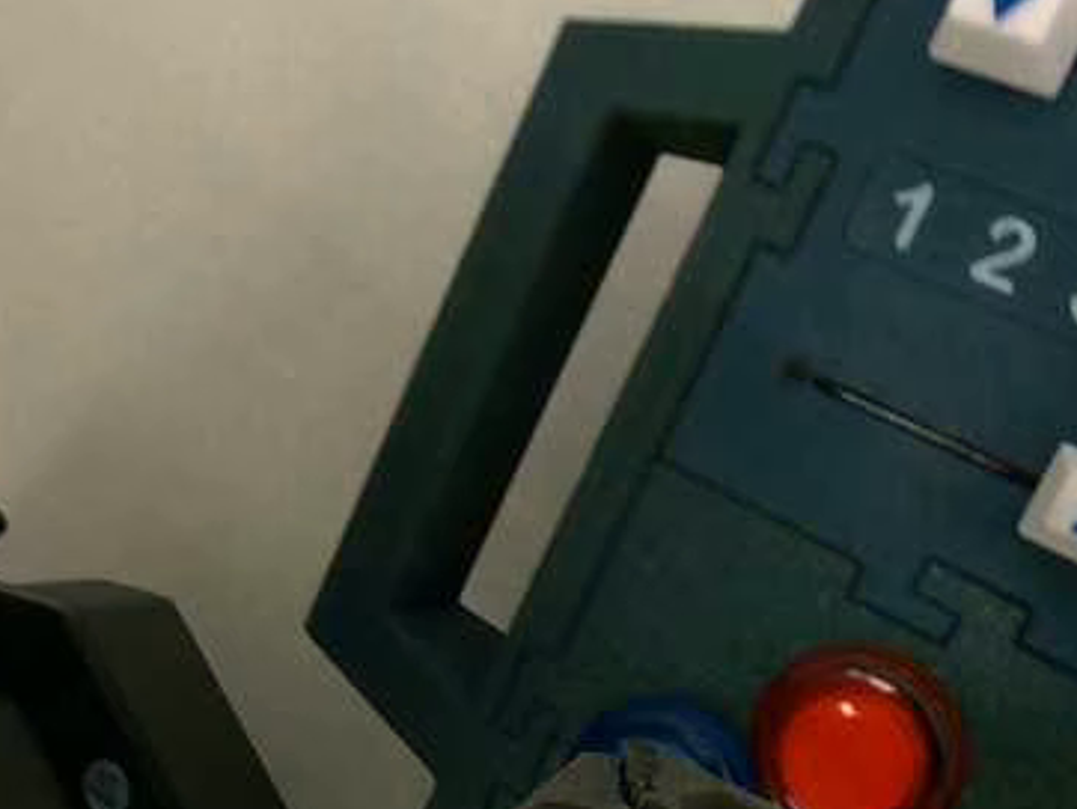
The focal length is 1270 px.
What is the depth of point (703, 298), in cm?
20.2
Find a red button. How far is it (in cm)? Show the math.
Pixel: (858, 730)
Endpoints: (763, 693), (957, 790)
Size in the image = √((957 − 763)² + (790 − 693)²) = 217 px
Physical size ≈ 3.2 cm
Depth = focal length × physical size / size in the image = 1270 × 3.2 / 217 = 18.7 cm
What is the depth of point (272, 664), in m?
0.337
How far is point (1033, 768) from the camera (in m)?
0.186
